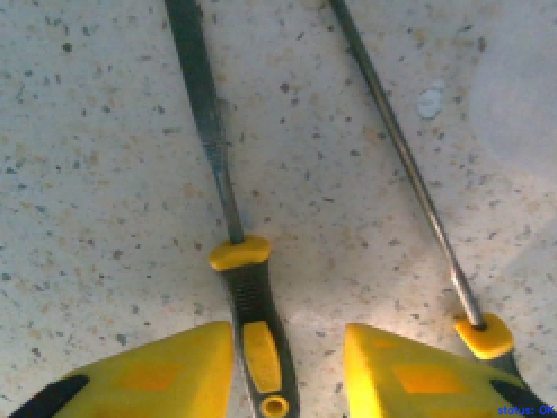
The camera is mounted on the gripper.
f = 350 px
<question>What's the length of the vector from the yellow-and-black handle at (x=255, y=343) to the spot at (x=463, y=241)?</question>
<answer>The Euclidean distance from the yellow-and-black handle at (x=255, y=343) to the spot at (x=463, y=241) measures 0.069 meters.</answer>
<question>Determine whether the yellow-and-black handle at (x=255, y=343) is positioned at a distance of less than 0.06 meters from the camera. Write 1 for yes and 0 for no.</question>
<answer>0</answer>
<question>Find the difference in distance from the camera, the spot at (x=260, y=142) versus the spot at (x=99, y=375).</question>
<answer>Taking the spot at (x=99, y=375) as the reference, the spot at (x=260, y=142) is farther away by 0.035 meters.</answer>
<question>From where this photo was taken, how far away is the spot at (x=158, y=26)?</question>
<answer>The depth of the spot at (x=158, y=26) is 0.091 meters.</answer>
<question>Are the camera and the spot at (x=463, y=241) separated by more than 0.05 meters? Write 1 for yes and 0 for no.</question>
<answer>1</answer>
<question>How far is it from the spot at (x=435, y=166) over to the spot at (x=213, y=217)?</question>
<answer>In the real scene, the spot at (x=435, y=166) and the spot at (x=213, y=217) are separated by 0.066 meters, point to point.</answer>
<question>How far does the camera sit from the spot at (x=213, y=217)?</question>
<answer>In this image, the depth of the spot at (x=213, y=217) is roughly 0.103 meters.</answer>
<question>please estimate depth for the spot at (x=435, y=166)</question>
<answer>The camera is separated from the spot at (x=435, y=166) by 0.101 meters.</answer>
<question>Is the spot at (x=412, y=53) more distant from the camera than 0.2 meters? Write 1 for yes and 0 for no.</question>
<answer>0</answer>
